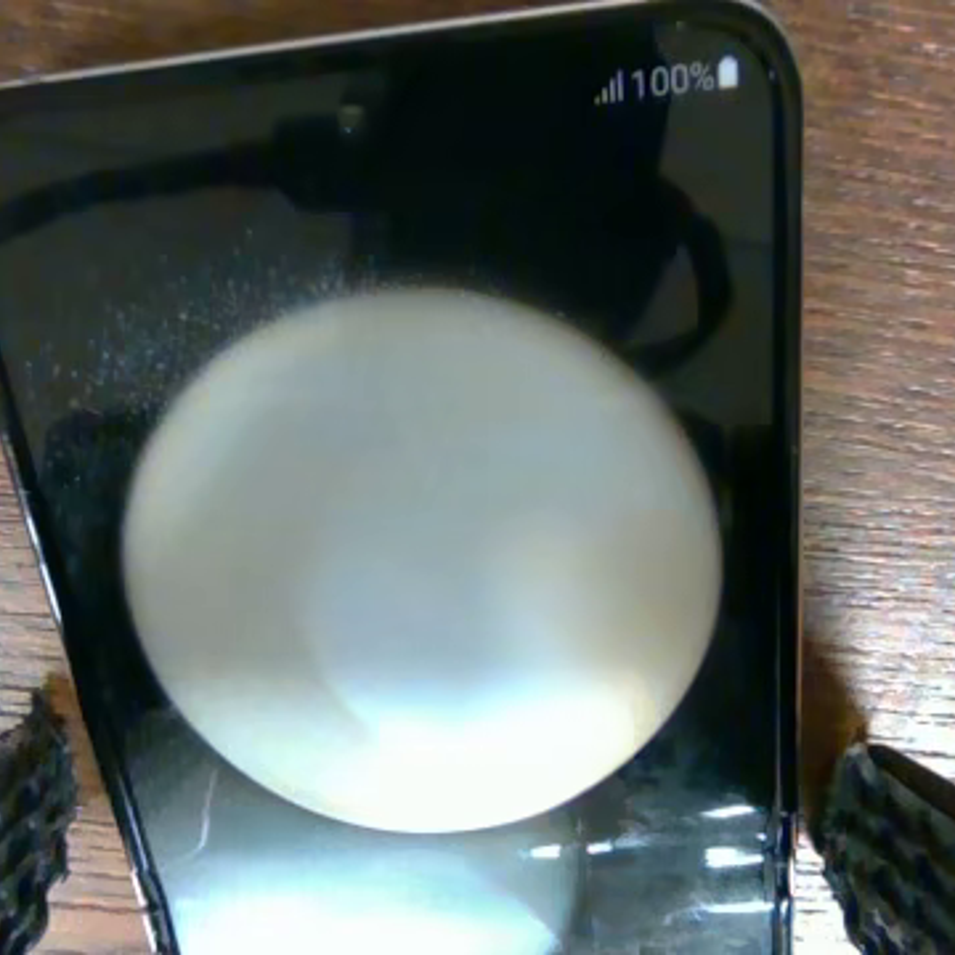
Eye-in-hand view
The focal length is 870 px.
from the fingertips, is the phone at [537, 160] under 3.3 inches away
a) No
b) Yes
b) Yes

